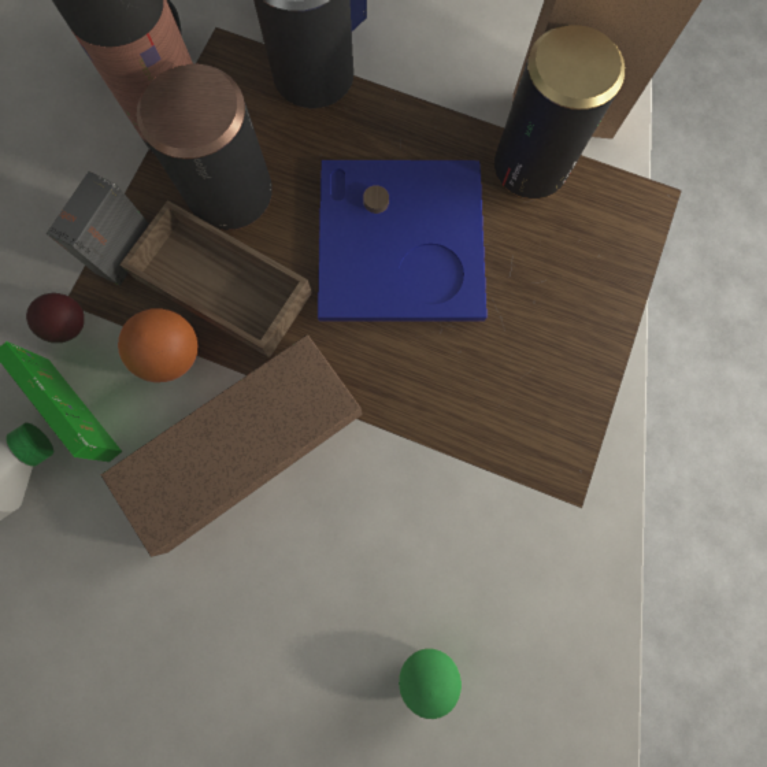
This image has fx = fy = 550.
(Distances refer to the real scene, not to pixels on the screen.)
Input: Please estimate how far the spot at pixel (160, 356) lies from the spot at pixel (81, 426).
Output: 3.0 in
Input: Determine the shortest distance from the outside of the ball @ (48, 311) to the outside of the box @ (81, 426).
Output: 0.5 in
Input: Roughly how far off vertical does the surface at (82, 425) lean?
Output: 0°
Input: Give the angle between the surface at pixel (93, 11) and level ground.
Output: 64°
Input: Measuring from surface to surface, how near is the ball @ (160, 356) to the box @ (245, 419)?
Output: 1.3 in
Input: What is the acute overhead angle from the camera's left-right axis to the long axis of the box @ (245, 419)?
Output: 36°
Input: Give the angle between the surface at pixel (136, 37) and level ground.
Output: 90°
